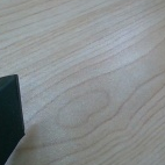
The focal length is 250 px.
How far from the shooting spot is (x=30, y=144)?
105 millimetres

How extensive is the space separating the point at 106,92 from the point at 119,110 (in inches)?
0.42

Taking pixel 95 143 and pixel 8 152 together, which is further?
pixel 95 143

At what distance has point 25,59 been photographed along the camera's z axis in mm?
125

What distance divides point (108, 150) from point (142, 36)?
6.3 centimetres

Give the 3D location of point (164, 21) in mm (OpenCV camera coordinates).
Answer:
(47, -35, 138)

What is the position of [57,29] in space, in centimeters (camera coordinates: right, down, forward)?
(-1.2, -2.8, 13.4)

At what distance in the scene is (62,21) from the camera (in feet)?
0.450

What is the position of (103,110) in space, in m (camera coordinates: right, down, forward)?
(0.010, 0.013, 0.111)

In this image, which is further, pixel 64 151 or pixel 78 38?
pixel 78 38

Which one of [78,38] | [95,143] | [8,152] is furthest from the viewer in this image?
[78,38]

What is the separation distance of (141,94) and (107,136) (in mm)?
26

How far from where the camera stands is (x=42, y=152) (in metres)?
0.103

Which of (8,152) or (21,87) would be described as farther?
(21,87)

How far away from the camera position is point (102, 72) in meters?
0.121

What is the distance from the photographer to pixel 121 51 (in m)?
0.127

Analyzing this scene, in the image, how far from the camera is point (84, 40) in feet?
0.429

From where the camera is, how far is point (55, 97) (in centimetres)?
11.5

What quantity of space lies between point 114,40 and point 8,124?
0.235 ft

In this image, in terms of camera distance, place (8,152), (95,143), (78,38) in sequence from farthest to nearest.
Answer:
(78,38) → (95,143) → (8,152)

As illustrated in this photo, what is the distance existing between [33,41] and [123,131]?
0.209ft

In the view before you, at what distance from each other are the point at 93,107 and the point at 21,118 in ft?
0.110

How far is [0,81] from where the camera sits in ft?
0.273
